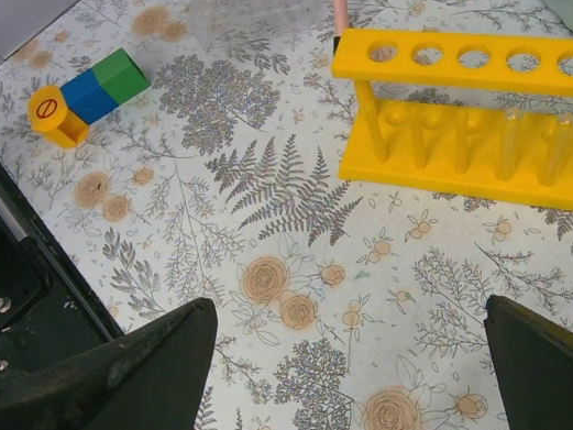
For the green block @ column 119, row 76, what's the left/right correction for the gripper? Close to 0.234 meters left.
How far must the end effector move forward until its tips are level with the green block @ column 119, row 76? Close to 0.356 meters.
